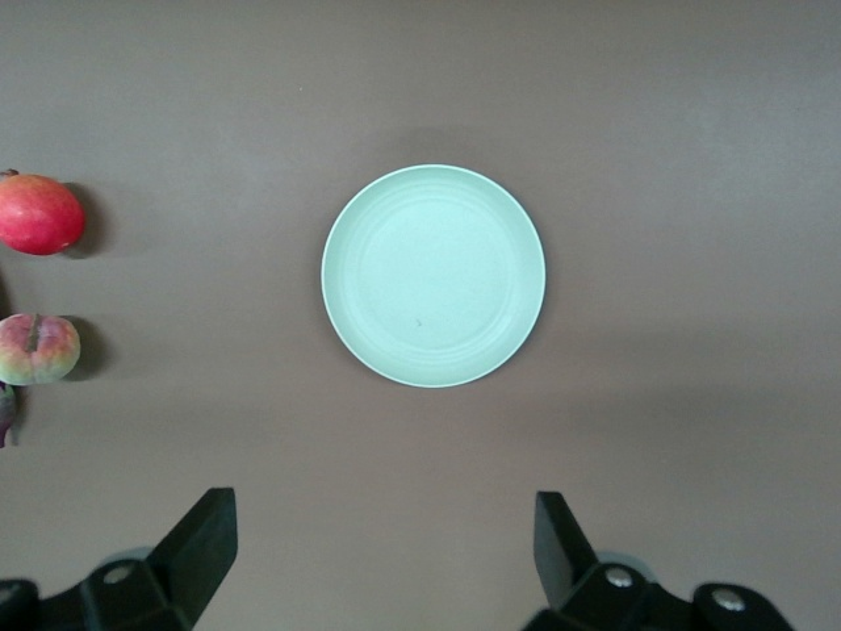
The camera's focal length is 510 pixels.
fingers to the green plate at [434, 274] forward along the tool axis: 15 in
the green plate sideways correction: right: 1 in
